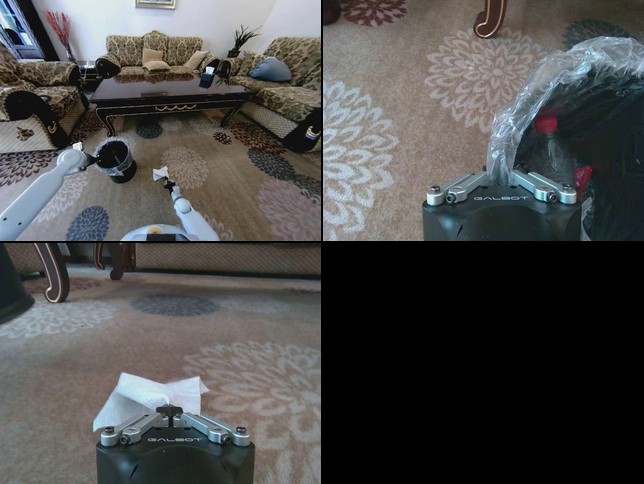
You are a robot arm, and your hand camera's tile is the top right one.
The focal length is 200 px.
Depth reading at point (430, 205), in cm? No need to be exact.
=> Point (430, 205) has a depth from the camera of 12 cm.
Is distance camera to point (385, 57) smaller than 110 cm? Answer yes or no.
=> yes
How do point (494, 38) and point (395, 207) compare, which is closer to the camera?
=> Of the two, point (494, 38) and point (395, 207), the one nearest the camera is point (395, 207).
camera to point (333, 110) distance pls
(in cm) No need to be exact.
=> The distance from the camera to point (333, 110) comes out to 51 cm.
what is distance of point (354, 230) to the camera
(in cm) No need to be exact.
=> The estimated depth of point (354, 230) from the camera is 40 cm.
